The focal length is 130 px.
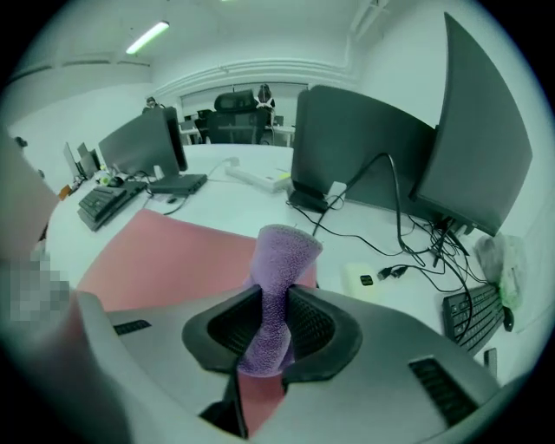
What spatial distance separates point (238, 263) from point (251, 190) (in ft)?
0.73

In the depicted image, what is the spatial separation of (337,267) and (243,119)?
108.3 centimetres

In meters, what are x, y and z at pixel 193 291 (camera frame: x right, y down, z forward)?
(-0.113, 0.099, 0.148)

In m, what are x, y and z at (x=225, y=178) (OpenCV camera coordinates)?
(-0.174, -0.139, 0.413)

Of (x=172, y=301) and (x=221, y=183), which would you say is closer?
(x=172, y=301)

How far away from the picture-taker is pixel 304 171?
301 millimetres

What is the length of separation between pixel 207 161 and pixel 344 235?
0.63 metres

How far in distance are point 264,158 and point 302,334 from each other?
2.104 feet

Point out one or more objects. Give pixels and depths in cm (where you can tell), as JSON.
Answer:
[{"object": "purple cloth", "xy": [279, 261], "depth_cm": 9.8}, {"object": "small keyboard", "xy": [468, 317]}]

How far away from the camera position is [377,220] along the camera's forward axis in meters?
0.28

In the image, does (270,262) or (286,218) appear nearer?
(270,262)

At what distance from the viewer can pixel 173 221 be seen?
24.4 centimetres

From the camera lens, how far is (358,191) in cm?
29.5

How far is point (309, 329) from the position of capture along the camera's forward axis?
7.0 cm

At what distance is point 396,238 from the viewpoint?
0.781ft

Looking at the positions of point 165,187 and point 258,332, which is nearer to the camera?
point 258,332

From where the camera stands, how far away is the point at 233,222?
0.847 ft

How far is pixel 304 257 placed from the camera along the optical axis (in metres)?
0.10
